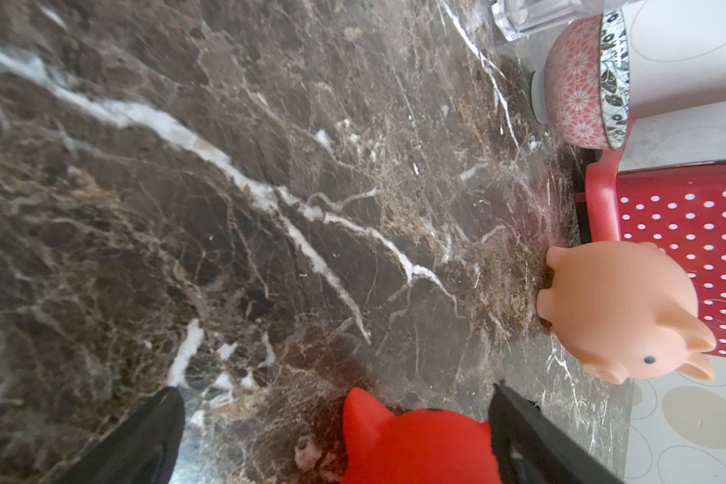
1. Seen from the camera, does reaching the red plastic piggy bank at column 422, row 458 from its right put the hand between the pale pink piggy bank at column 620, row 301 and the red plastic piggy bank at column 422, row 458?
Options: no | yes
yes
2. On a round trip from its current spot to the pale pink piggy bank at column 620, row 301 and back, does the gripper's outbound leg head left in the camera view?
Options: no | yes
no
